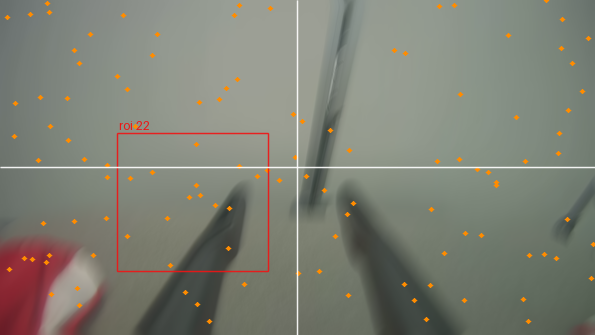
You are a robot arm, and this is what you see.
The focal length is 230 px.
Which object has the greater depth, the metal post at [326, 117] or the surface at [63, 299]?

metal post at [326, 117]

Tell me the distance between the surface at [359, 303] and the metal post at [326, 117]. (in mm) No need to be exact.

460

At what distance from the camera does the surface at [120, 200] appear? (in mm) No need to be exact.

652

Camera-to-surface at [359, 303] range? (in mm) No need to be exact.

245

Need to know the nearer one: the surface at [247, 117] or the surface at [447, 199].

surface at [247, 117]

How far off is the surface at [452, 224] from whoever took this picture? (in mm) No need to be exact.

450

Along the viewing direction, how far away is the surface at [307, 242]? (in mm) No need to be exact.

336

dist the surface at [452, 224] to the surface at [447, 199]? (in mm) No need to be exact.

365

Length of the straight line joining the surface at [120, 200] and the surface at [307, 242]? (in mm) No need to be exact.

614

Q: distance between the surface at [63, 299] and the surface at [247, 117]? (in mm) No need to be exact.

472

